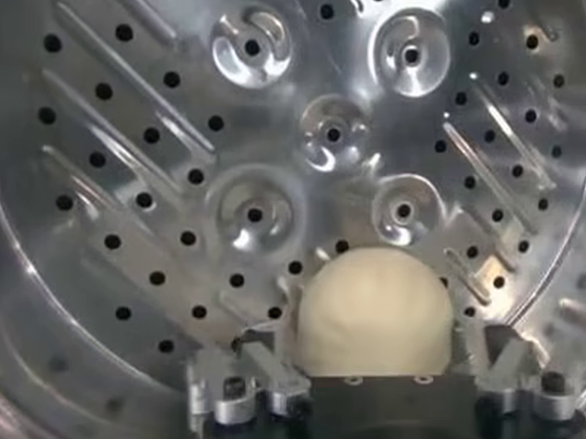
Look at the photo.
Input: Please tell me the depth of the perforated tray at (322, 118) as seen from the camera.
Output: About 22.2 centimetres
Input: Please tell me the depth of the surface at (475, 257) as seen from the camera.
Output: About 24.5 centimetres
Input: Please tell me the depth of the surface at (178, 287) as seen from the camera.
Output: About 23.0 centimetres
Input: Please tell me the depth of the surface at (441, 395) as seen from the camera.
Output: About 14.9 centimetres
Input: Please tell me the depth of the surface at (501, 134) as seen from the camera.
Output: About 23.0 centimetres
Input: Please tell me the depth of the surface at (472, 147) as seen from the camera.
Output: About 23.0 centimetres
